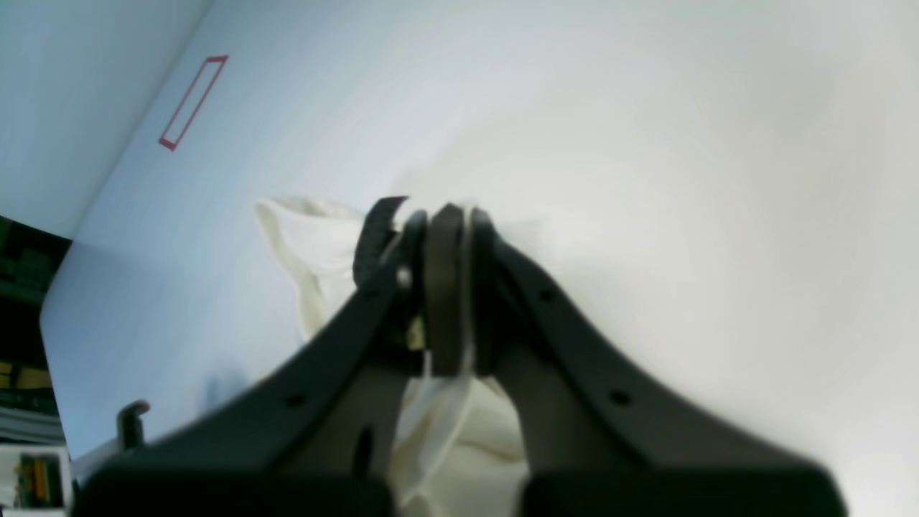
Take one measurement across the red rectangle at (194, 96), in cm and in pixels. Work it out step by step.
True size ≈ 16.8 cm
Edge pixels: (165, 147), (218, 56)
Size in the image = √((218 - 165)² + (147 - 56)²) = 105 px
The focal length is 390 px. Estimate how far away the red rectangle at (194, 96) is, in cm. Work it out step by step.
Depth = focal length × true size / size in the image = 390 × 16.8 / 105 = 62.4 cm
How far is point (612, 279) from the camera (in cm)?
19.7
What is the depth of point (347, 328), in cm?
7.5
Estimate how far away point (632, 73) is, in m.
0.231
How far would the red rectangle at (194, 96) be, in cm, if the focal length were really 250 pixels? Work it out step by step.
Depth = focal length × true size / size in the image = 250 × 16.8 / 105 = 40.0 cm
